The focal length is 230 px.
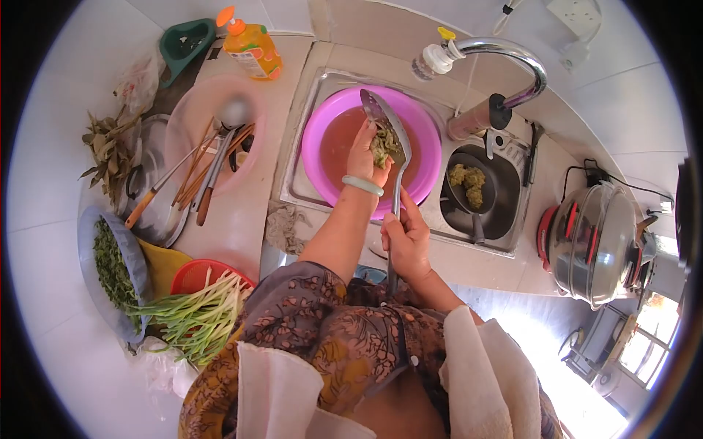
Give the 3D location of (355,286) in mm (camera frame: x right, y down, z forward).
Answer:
(10, 136, 407)

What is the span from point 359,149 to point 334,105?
0.231 m

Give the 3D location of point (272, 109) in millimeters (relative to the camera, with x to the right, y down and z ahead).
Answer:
(-192, -261, 493)

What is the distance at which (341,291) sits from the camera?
1.036 ft

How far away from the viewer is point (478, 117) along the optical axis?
385 millimetres

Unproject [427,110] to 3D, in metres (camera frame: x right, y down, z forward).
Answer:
(0.209, -0.279, 0.532)

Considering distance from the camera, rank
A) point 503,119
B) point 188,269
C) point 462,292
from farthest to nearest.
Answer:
1. point 462,292
2. point 188,269
3. point 503,119

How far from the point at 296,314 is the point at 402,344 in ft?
0.432

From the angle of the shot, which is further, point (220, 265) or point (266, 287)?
point (220, 265)

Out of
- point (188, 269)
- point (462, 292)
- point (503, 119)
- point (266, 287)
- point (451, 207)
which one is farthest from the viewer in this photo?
point (462, 292)

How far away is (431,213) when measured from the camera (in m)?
0.563

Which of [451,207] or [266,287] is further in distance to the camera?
[451,207]

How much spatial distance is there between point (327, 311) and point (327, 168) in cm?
40.5

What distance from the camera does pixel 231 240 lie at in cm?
54.2

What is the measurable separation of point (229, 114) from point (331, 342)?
55.4 centimetres

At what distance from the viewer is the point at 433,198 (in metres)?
0.556

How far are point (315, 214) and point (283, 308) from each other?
0.337 meters

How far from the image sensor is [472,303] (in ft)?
4.096

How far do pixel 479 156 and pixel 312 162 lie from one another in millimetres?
523

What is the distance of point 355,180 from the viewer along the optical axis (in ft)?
1.206

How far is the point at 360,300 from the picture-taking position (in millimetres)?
367

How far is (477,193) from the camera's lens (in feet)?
1.958
